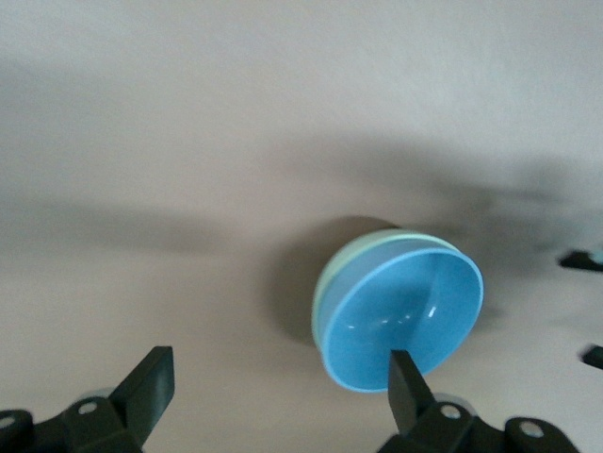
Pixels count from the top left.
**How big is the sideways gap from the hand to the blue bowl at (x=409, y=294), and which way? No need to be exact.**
That's 10 centimetres to the right.

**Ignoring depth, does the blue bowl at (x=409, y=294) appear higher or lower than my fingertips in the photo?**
The blue bowl at (x=409, y=294) is higher in the photo.

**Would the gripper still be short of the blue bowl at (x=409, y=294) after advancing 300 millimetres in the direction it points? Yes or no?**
no

